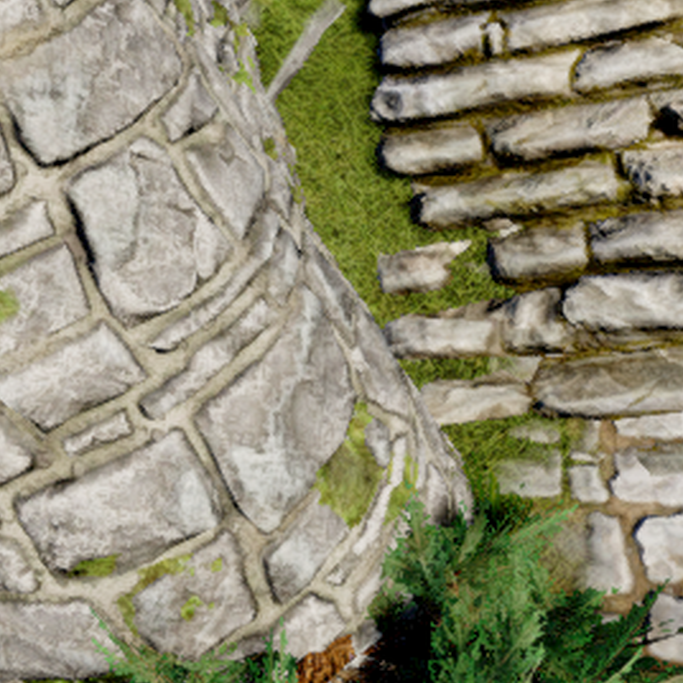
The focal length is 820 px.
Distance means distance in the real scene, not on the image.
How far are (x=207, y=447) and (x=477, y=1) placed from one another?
11.4 feet

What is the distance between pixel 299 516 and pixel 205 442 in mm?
446

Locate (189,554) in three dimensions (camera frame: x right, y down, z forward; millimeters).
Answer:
(-462, 629, 2729)

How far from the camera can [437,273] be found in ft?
14.5

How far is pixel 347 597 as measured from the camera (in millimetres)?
3047

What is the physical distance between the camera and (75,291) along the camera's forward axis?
7.66 ft

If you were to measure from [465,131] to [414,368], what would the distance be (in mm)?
1417

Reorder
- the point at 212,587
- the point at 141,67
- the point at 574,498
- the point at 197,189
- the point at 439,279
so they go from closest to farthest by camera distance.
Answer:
the point at 141,67, the point at 197,189, the point at 212,587, the point at 574,498, the point at 439,279

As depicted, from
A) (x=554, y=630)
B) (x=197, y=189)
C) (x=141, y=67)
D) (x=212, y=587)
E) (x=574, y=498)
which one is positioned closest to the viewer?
(x=141, y=67)

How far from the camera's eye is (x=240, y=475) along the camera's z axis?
270 centimetres

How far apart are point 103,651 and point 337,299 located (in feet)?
4.44

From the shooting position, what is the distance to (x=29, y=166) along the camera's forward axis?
2.22 metres

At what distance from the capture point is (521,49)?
466 cm

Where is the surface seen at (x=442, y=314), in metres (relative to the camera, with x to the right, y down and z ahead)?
(0.55, -0.17, 4.44)

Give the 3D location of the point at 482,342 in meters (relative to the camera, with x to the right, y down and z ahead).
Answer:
(0.75, -0.02, 4.28)

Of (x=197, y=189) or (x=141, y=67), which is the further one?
(x=197, y=189)

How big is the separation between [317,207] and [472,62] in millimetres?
1351

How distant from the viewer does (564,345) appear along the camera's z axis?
418cm

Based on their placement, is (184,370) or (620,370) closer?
(184,370)

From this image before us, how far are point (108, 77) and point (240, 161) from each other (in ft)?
1.96

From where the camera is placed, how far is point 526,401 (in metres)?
4.16

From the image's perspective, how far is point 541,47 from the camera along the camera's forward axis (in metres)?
4.60

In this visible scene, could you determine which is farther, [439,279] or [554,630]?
[439,279]
